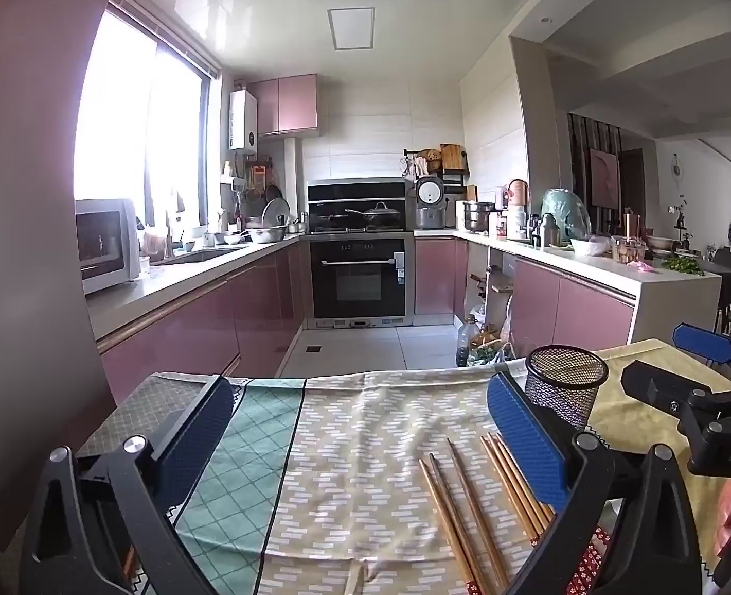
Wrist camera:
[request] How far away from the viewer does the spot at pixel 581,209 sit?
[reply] approximately 1.49 meters
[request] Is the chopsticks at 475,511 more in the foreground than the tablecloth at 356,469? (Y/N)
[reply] Y
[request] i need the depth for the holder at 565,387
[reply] approximately 0.23 meters
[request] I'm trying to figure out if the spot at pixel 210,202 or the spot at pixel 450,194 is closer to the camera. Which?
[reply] the spot at pixel 210,202
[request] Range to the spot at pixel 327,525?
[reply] approximately 0.21 meters
